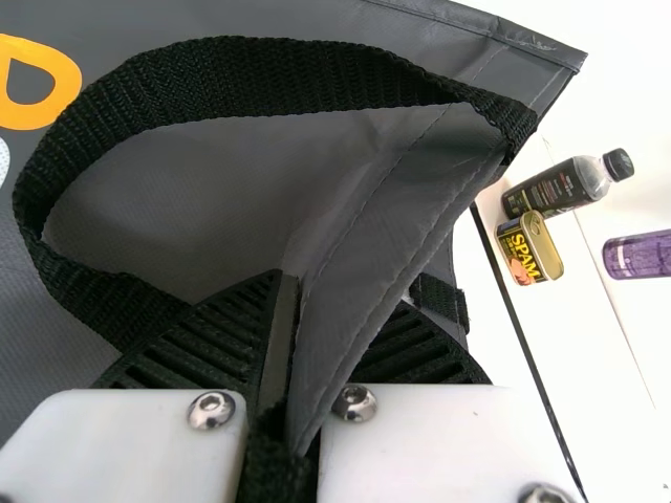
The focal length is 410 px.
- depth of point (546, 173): 57.3 cm
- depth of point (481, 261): 55.4 cm
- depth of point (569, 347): 61.1 cm
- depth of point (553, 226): 69.6 cm
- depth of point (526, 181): 60.2 cm
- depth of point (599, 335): 67.3 cm
